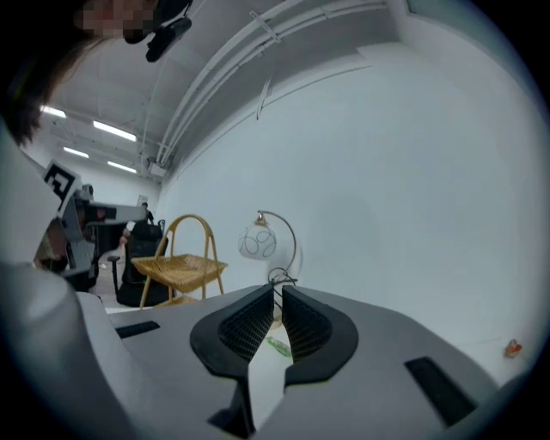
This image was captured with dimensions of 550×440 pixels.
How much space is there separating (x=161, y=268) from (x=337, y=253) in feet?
1.680

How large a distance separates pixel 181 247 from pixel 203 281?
4.916ft

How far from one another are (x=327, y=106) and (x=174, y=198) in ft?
9.124

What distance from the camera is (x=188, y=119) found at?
1494mm

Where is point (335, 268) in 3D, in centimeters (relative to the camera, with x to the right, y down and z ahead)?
(20.1, 15.5, 40.0)

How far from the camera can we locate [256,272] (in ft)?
1.955

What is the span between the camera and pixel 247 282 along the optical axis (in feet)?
2.023

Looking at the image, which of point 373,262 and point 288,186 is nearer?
point 373,262

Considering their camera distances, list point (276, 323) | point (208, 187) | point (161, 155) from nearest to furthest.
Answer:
point (276, 323) < point (208, 187) < point (161, 155)

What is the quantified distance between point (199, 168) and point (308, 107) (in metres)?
1.450

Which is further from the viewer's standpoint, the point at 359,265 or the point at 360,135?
the point at 360,135

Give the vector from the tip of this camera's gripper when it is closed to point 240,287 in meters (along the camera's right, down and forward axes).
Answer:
(-0.183, 0.297, 0.537)

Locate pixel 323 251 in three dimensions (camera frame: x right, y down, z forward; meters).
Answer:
(0.168, 0.102, 0.436)

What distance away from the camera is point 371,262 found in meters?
0.337

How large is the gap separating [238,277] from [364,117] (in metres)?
0.992

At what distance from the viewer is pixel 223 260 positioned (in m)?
0.770

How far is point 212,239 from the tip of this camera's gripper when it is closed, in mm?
226

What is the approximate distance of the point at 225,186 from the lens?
925 millimetres

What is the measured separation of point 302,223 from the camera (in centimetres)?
50.6

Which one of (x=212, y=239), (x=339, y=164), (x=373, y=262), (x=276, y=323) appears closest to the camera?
(x=212, y=239)

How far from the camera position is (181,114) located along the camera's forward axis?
4.699 ft

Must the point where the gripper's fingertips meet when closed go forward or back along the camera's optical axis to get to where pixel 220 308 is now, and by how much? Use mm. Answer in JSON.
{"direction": "back", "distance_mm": 41}

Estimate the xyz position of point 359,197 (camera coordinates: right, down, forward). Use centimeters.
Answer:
(28.5, -8.5, 39.3)

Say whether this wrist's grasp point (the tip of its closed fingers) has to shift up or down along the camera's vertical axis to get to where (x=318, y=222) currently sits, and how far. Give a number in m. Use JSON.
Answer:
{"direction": "up", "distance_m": 0.054}

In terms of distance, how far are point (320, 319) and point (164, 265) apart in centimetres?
37.5

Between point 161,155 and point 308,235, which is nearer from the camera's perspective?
point 308,235

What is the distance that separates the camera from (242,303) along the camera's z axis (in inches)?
2.90
